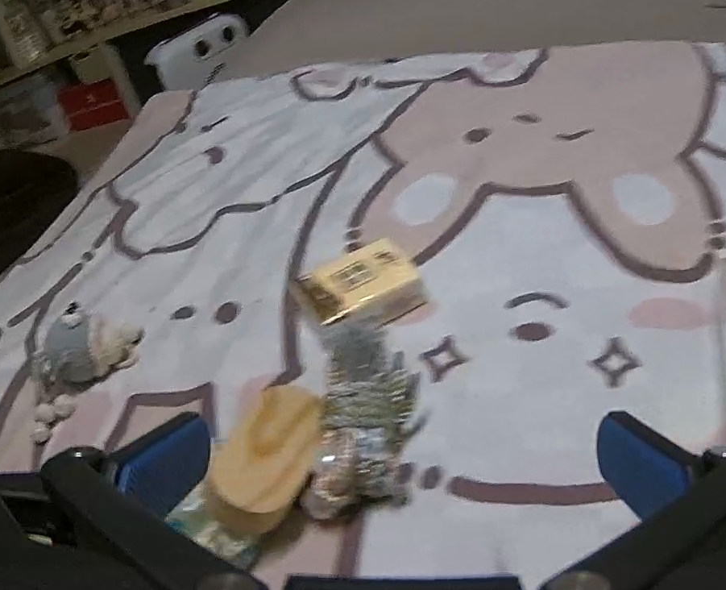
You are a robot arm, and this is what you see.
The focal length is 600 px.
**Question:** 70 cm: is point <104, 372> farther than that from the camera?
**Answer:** No

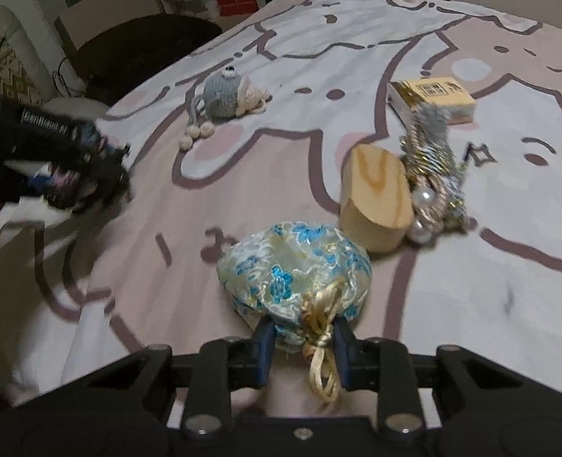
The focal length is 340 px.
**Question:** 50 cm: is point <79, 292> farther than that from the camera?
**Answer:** No

